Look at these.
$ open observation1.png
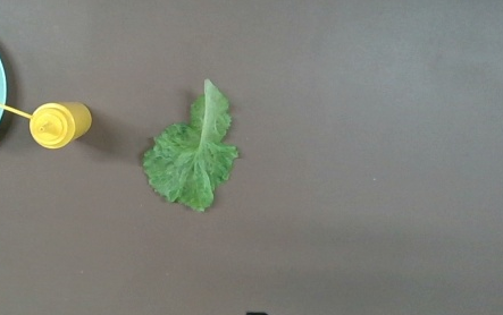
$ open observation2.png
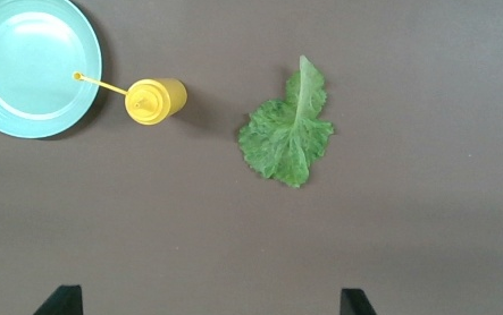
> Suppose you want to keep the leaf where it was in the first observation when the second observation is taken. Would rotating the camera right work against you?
No.
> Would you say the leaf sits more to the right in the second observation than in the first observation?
Yes.
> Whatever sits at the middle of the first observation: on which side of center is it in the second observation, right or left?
Right.
